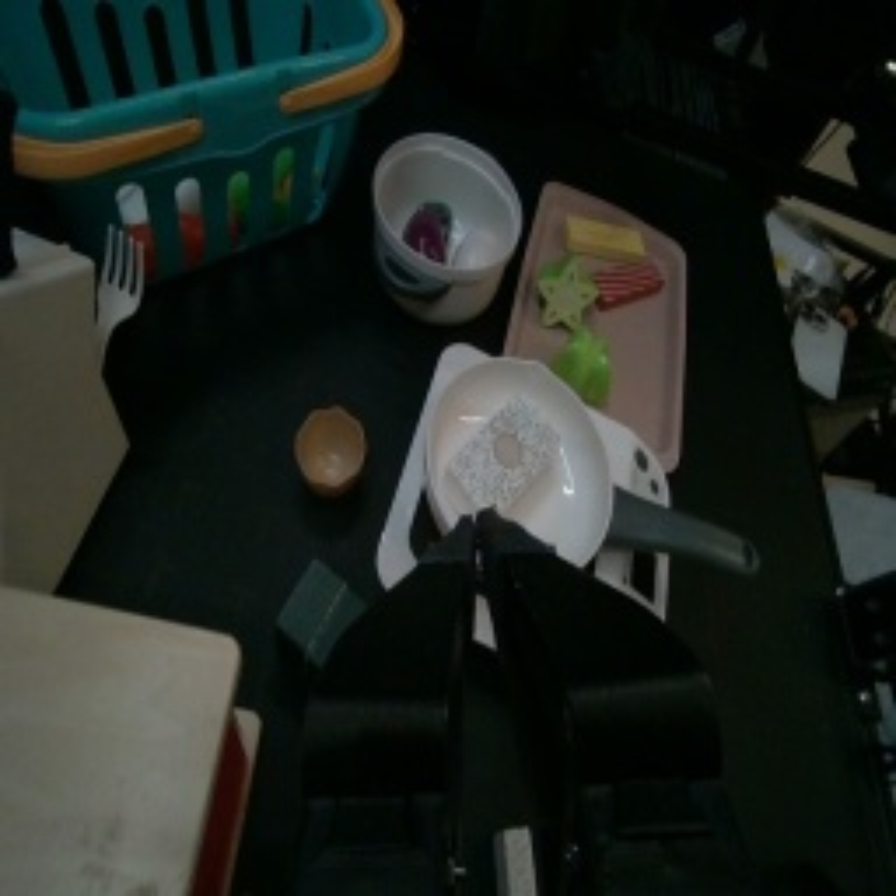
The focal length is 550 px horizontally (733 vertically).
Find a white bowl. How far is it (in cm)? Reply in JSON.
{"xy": [446, 204], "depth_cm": 47.8}
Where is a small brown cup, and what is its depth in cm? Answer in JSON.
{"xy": [330, 449], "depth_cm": 36.1}
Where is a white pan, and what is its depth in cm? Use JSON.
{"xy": [596, 526], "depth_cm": 32.0}
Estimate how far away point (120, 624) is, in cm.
19.8
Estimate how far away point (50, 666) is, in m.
0.189
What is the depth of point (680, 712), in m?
0.071
